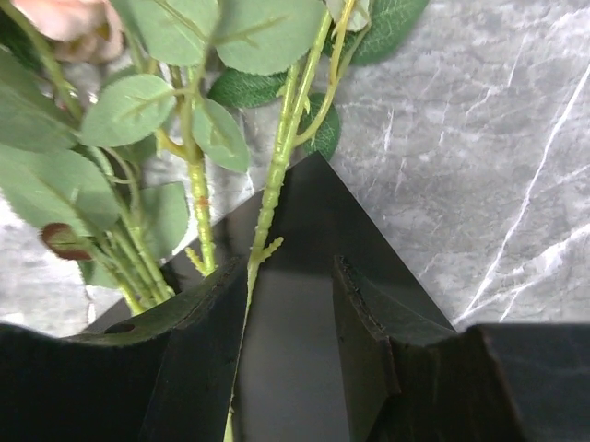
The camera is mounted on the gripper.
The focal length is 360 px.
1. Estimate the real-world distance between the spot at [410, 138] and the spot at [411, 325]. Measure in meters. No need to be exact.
0.11 meters
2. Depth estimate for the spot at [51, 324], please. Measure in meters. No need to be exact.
0.18 meters
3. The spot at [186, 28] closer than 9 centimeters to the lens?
no
